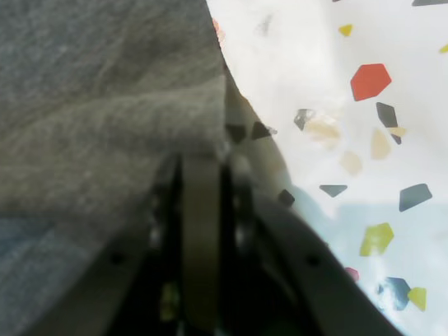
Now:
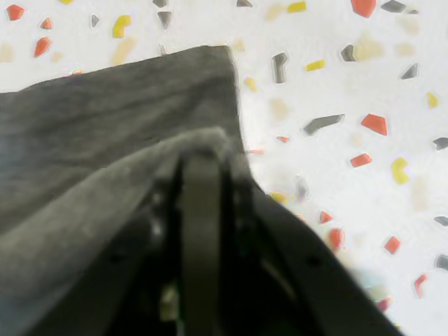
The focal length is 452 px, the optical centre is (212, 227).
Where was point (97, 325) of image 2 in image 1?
on the gripper
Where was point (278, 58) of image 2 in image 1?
out of view
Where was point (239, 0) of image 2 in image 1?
out of view
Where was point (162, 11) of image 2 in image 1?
out of view
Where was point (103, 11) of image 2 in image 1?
out of view
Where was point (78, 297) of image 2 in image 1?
on the gripper
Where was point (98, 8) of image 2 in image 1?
out of view
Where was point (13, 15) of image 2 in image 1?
out of view
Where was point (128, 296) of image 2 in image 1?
on the gripper
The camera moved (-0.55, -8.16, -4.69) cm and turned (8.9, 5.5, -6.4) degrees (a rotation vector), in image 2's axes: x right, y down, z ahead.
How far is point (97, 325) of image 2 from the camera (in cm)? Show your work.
Match in image 1: it moves with the camera, so can't triangulate
Depth by eye ≈ 7.0 cm
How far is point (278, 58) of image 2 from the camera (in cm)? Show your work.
Match in image 1: out of view, so can't triangulate
Depth by eye ≈ 22.4 cm
